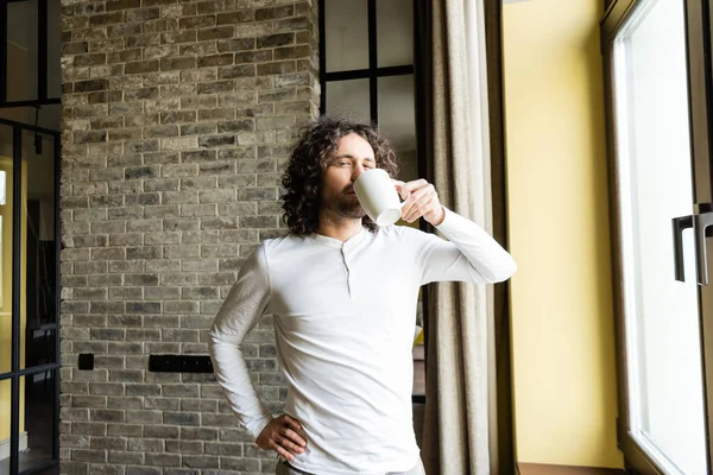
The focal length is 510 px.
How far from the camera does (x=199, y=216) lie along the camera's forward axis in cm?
247

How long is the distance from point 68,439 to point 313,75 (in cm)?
222

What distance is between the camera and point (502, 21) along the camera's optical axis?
165 cm

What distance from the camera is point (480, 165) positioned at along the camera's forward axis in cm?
175

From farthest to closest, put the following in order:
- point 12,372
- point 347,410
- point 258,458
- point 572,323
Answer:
point 12,372 > point 258,458 > point 572,323 > point 347,410

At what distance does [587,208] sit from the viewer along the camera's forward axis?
5.12 ft

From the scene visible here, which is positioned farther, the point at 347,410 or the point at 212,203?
the point at 212,203

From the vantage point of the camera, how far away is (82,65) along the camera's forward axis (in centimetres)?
266

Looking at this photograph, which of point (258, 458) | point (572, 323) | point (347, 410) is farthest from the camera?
point (258, 458)

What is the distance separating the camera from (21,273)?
3.25 meters

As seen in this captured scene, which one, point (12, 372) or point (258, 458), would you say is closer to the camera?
point (258, 458)

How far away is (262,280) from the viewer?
1218 mm

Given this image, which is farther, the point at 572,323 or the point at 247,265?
the point at 572,323

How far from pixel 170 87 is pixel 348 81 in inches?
35.3

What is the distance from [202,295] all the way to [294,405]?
142cm

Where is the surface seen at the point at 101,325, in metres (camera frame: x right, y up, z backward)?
(-1.30, -0.45, -2.58)

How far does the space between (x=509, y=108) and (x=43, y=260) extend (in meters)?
3.20

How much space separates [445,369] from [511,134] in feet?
2.69

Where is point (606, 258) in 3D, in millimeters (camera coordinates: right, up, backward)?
(761, -63, -1540)

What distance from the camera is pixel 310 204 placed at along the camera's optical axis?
128 centimetres

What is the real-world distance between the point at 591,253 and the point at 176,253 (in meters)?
1.86

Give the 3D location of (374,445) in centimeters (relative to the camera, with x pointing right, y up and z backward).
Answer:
(4, -45, -109)

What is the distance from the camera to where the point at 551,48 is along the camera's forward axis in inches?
62.5
